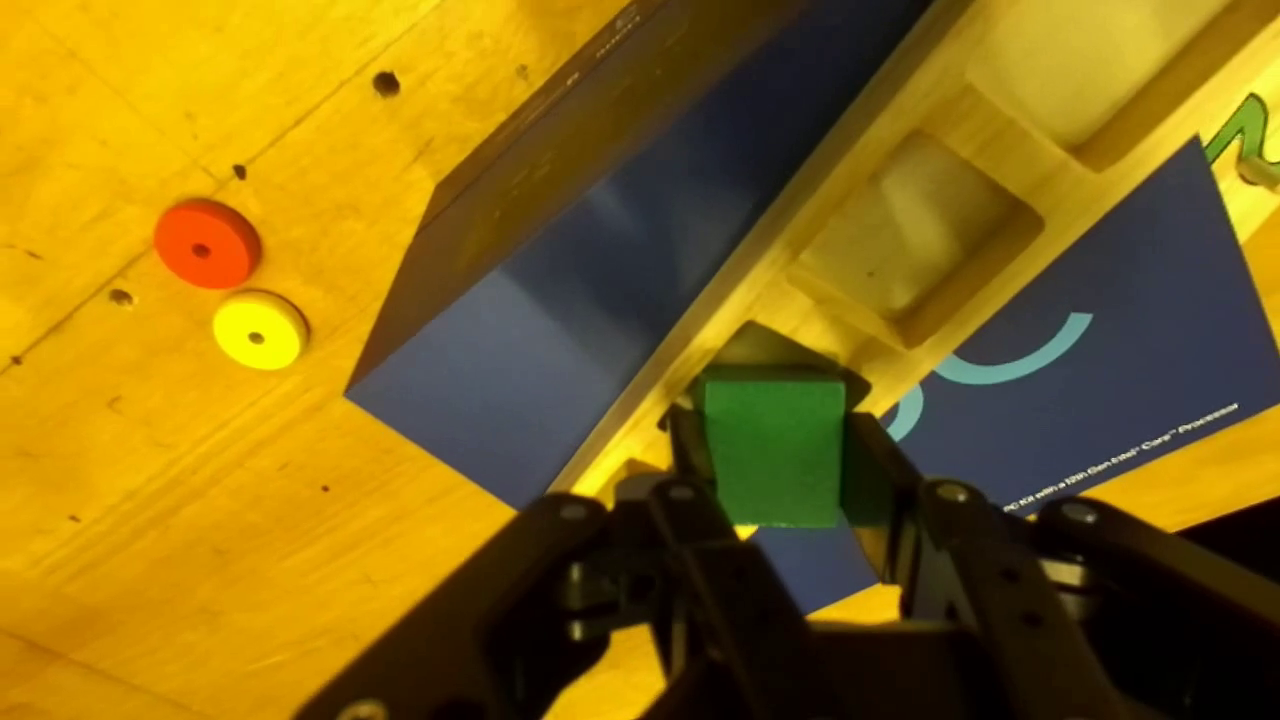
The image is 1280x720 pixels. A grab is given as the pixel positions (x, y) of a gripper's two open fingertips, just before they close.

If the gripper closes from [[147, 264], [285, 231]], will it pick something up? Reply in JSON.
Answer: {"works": true}

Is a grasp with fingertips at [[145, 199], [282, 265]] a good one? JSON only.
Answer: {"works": true}

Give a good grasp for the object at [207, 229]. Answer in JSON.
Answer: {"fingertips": [[110, 242], [311, 245]]}

